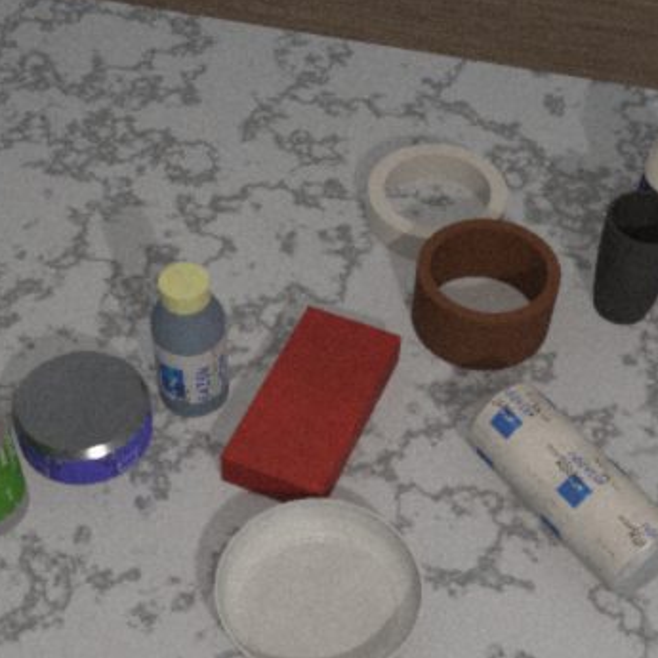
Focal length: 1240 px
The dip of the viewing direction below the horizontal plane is 49 degrees.
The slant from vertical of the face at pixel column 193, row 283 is 89 degrees.
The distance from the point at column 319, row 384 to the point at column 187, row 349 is 0.089 m.
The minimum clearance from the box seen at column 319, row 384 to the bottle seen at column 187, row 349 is 0.025 m.
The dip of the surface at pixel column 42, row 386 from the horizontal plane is 0 degrees.
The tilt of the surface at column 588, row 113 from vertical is 90 degrees.
